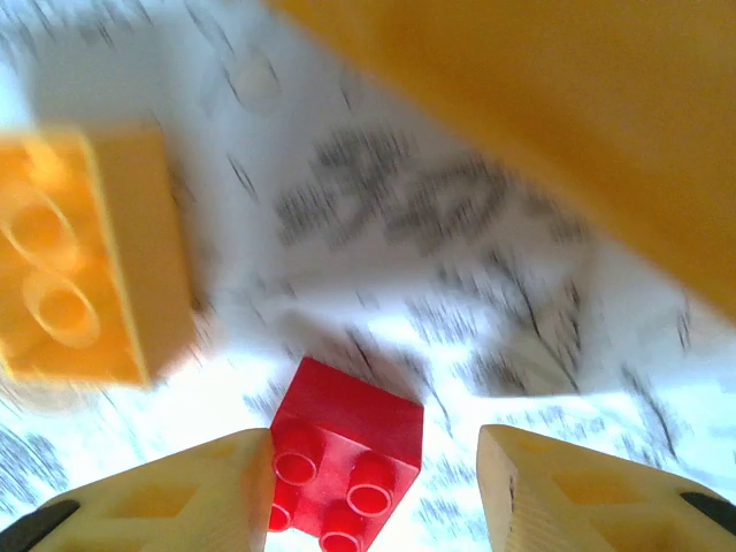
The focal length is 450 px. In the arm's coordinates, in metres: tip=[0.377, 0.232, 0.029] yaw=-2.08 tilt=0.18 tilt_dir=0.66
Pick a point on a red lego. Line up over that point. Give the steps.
Red lego: pixel (345, 460)
Going straight down, the gripper lands at: (377, 446)
Error right in the image ≈ -0.006 m
Error up in the image ≈ -0.003 m
Image right, in the arm's axes = (cos(yaw), sin(yaw)) = (cos(-2.08), sin(-2.08)) = (-0.487, -0.873)
Image up, in the arm's axes = (-sin(yaw), cos(yaw)) = (0.873, -0.487)
Move = error right × image right + error up × image up = -0.006 × (-0.487, -0.873) + (-0.003) × (0.873, -0.487) = (0.000, 0.007) m
New position = tip + move = (0.377, 0.232) + (0.000, 0.007) = (0.377, 0.239) m
Distance to move = √(0.000² + 0.007²) = 0.007 m
Lined up before the move (within 0.02 m)? 0.007 < 0.02, so yes
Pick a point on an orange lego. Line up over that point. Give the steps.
Orange lego: pixel (79, 270)
Going straight down, the gripper lands at: (377, 446)
Error right in the image ≈ -0.053 m
Error up in the image ≈ 0.039 m
Image right, in the arm's axes = (cos(yaw), sin(yaw)) = (cos(-2.08), sin(-2.08)) = (-0.487, -0.873)
Image up, in the arm's axes = (-sin(yaw), cos(yaw)) = (0.873, -0.487)
Move = error right × image right + error up × image up = -0.053 × (-0.487, -0.873) + 0.039 × (0.873, -0.487) = (0.060, 0.027) m
New position = tip + move = (0.377, 0.232) + (0.060, 0.027) = (0.437, 0.259) m
Distance to move = √(0.060² + 0.027²) = 0.066 m
Lined up before the move (within 0.02 m)? 0.066 ≥ 0.02, so no
